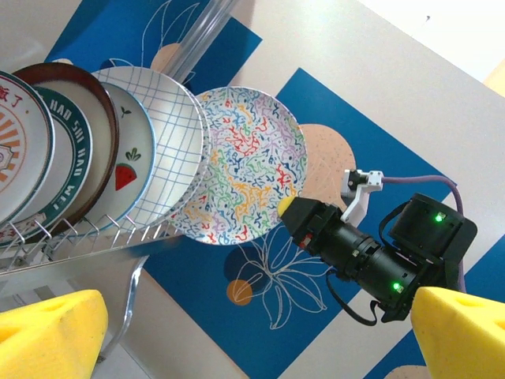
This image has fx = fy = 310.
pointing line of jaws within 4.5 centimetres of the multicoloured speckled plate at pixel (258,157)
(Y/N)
N
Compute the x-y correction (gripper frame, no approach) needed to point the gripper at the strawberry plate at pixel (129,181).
6.2 inches to the left, then 3.4 inches down
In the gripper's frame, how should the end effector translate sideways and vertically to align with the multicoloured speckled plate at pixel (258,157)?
0.2 inches to the right, then 3.6 inches down
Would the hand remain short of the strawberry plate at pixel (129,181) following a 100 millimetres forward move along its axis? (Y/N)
Y
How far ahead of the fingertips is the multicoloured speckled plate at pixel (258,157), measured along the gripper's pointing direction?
15.1 inches
